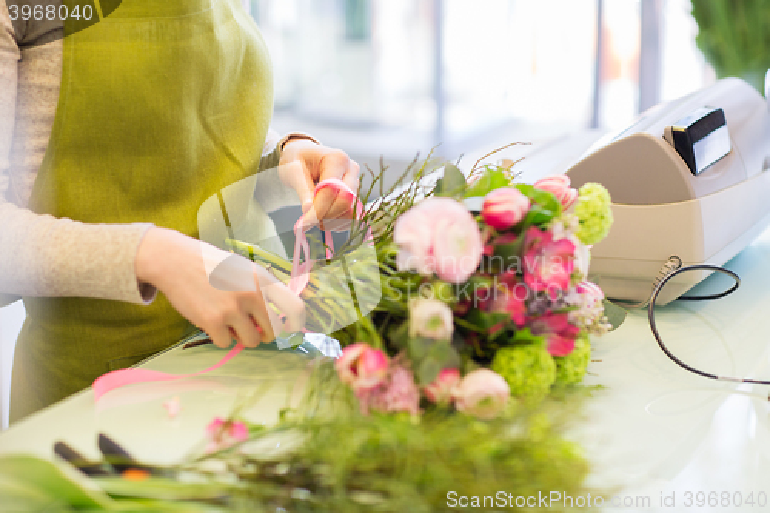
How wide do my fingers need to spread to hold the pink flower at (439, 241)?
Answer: 0.070 m
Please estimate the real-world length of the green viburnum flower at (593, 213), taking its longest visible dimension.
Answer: 0.059 m
